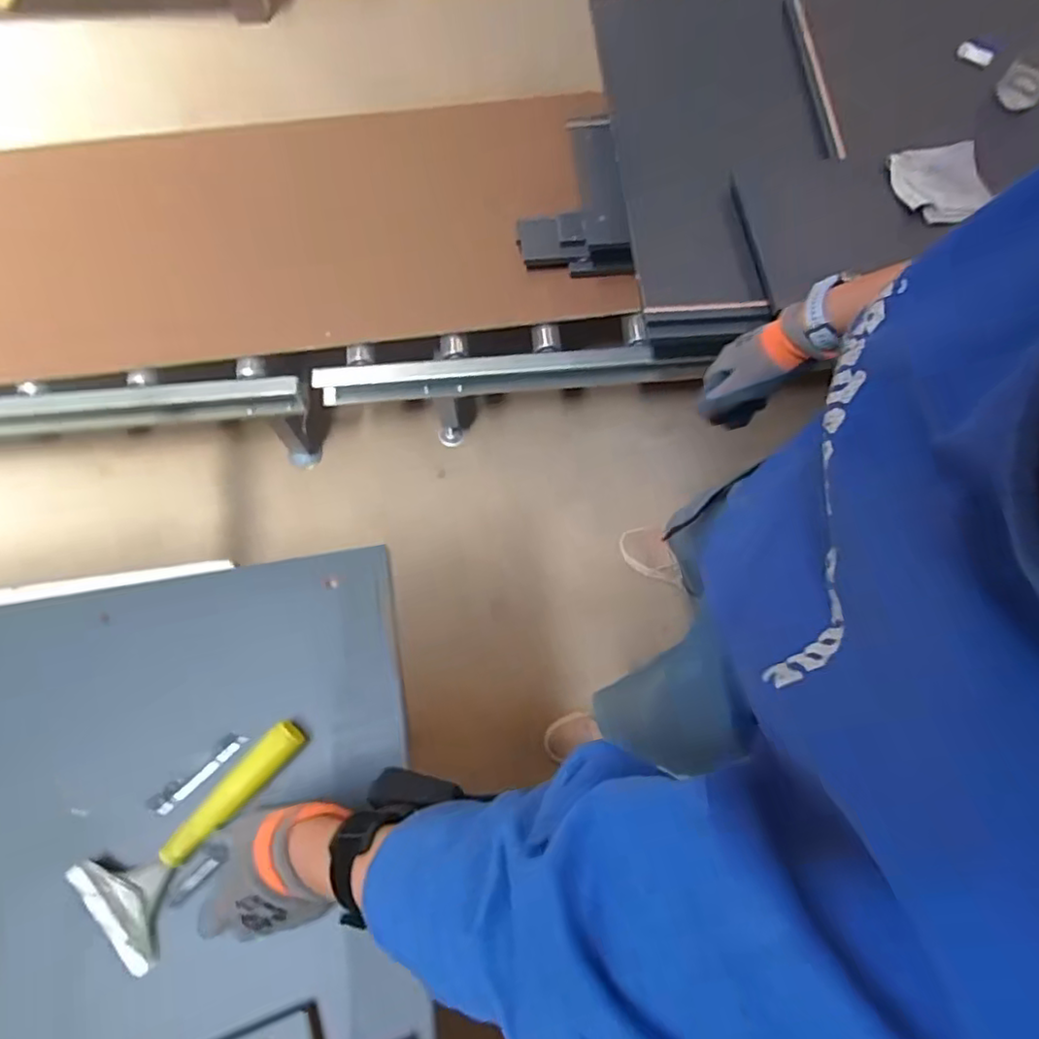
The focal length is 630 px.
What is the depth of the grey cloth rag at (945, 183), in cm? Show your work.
Opposite edges: (891, 188), (988, 188)
True size: about 16.7 cm
Size in pixels = 988 - 891 = 97 px
Depth = focal length * true size / size in pixels = 630 * 16.7 / 97 = 108.5 cm
